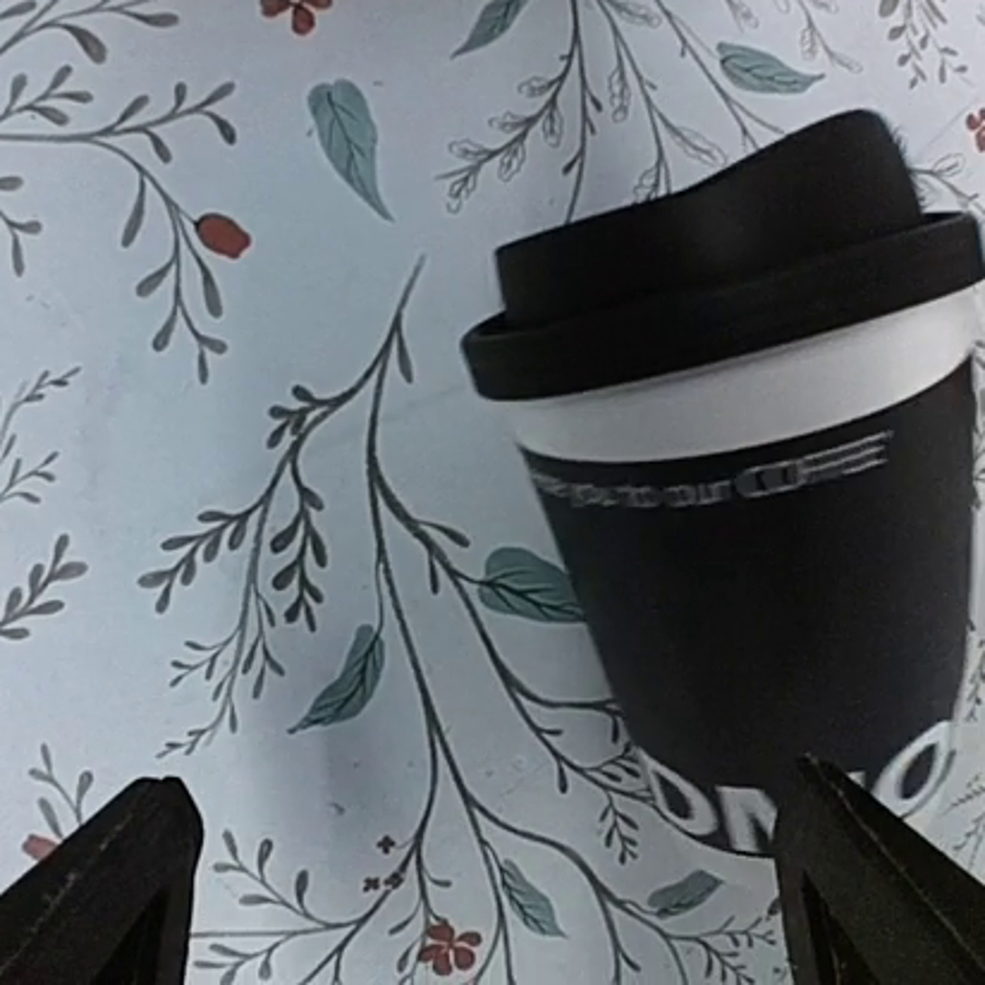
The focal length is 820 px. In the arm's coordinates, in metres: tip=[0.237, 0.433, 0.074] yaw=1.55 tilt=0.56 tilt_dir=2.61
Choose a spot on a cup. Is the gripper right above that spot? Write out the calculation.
Cup: at (725, 364)
Spot straight below the gripper: (383, 681)
Offset right in the picture: about 0.027 m
Offset up in the picture: about 0.057 m
Picture right, in the arm's axes = (cos(yaw), sin(yaw)) = (cos(1.55), sin(1.55)) = (0.021, 1.000)
Picture up, in the arm's axes = (-sin(yaw), cos(yaw)) = (-1.000, 0.021)
Move = offset right * picture right + offset up * picture up = 0.027 * (0.021, 1.000) + 0.057 * (-1.000, 0.021) = (-0.056, 0.028) m
New position = tip + move = (0.237, 0.433) + (-0.056, 0.028) = (0.181, 0.461) m
Length of the move = sqrt((-0.056)^2 + 0.028^2) = 0.063 m
Lined up (within 0.02 m)? 0.063 >= 0.02, so no
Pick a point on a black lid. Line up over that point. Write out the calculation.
Black lid: at (806, 242)
Spot straight below the gripper: (383, 681)
Offset right in the picture: about 0.036 m
Offset up in the picture: about 0.071 m
Picture right, in the arm's axes = (cos(yaw), sin(yaw)) = (cos(1.55), sin(1.55)) = (0.021, 1.000)
Picture up, in the arm's axes = (-sin(yaw), cos(yaw)) = (-1.000, 0.021)
Move = offset right * picture right + offset up * picture up = 0.036 * (0.021, 1.000) + 0.071 * (-1.000, 0.021) = (-0.070, 0.037) m
New position = tip + move = (0.237, 0.433) + (-0.070, 0.037) = (0.167, 0.470) m
Length of the move = sqrt((-0.070)^2 + 0.037^2) = 0.079 m
Already lined up (within 0.02 m)? 0.079 >= 0.02, so no
